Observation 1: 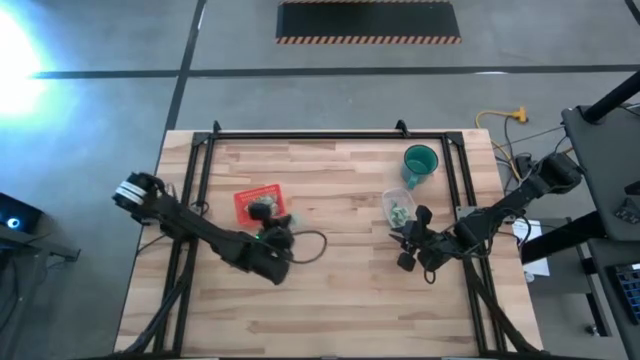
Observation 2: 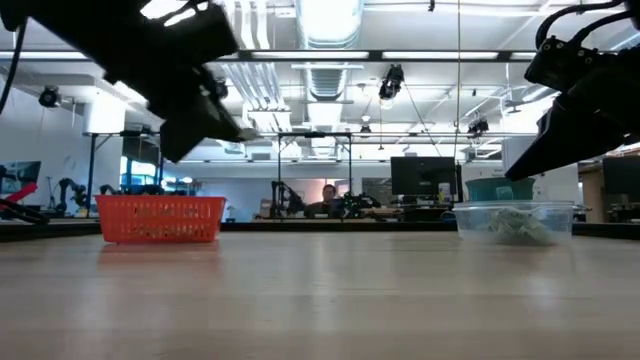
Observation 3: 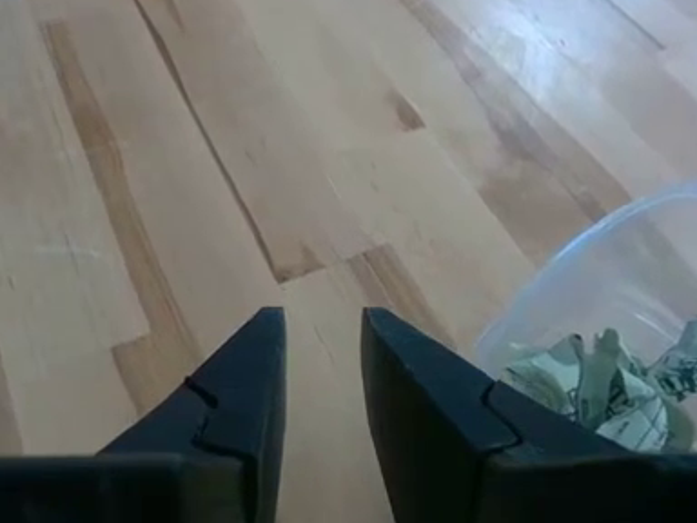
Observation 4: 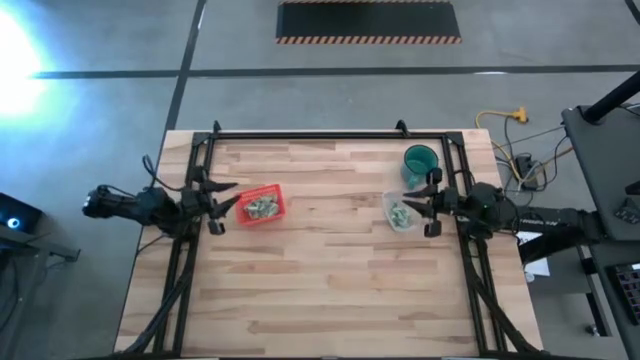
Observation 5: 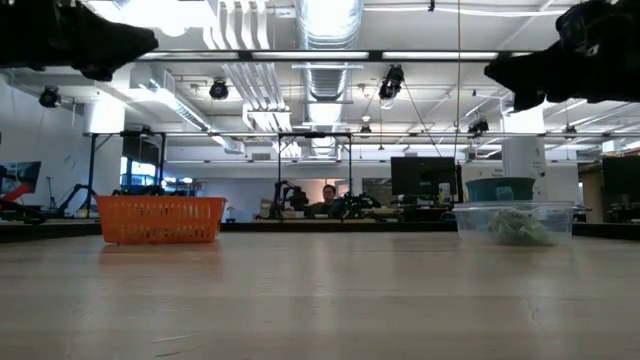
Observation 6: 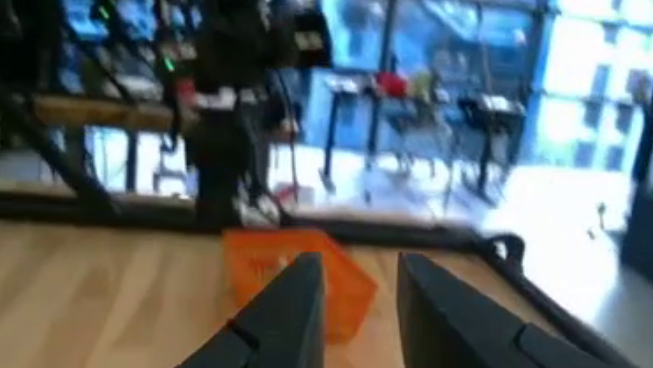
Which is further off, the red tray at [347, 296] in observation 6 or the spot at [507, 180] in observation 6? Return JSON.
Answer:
{"estimate": "spot at [507, 180] in observation 6"}
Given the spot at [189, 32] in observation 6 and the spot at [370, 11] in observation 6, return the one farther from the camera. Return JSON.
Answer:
{"estimate": "spot at [370, 11] in observation 6"}
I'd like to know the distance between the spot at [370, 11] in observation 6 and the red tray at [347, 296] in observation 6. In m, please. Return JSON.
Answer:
{"estimate_m": 3.702}
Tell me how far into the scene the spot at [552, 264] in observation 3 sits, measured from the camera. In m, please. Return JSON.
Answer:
{"estimate_m": 0.221}
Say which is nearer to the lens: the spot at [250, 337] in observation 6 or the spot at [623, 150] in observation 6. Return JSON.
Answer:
{"estimate": "spot at [250, 337] in observation 6"}
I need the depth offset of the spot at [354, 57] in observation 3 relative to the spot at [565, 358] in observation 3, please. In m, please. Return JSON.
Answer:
{"estimate_m": 0.100}
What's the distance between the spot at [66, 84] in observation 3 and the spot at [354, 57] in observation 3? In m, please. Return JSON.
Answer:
{"estimate_m": 0.122}
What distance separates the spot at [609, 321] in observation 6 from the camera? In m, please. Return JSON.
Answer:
{"estimate_m": 2.623}
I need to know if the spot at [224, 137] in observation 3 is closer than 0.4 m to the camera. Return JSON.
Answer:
{"estimate": true}
